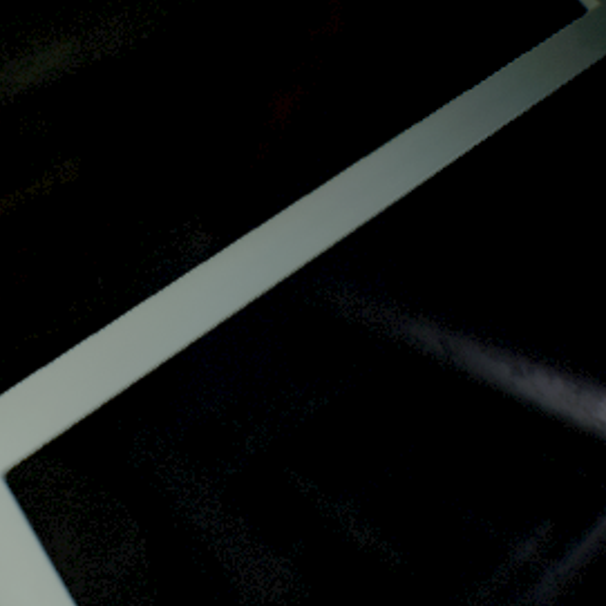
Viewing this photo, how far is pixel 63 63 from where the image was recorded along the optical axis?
0.95m

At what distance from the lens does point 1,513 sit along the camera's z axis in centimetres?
79

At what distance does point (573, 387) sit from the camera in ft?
3.65

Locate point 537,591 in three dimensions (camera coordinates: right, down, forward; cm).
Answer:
(26, 33, 103)

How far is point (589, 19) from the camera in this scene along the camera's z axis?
1254 mm

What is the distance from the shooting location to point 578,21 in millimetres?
1245

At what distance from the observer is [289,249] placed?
0.98 m

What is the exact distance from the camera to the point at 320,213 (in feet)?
3.31

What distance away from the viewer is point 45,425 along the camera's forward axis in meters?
0.83

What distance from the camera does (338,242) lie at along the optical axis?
1.04 m
